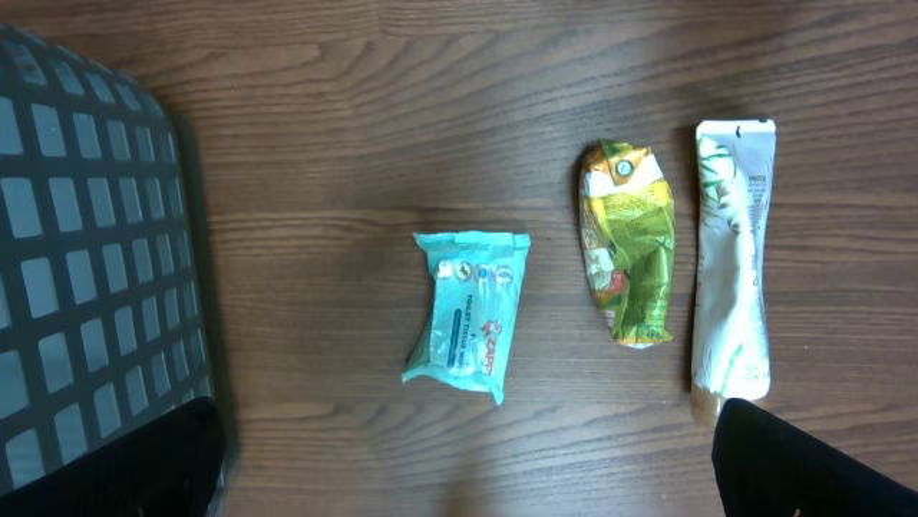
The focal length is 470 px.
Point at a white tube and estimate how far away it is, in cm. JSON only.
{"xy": [732, 372], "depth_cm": 31.0}
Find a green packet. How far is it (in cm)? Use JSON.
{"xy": [626, 196], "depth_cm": 29.3}
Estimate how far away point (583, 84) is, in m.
0.333
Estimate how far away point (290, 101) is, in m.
0.354
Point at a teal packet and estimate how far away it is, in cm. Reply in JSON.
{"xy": [476, 259], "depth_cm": 34.1}
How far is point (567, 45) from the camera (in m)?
0.329
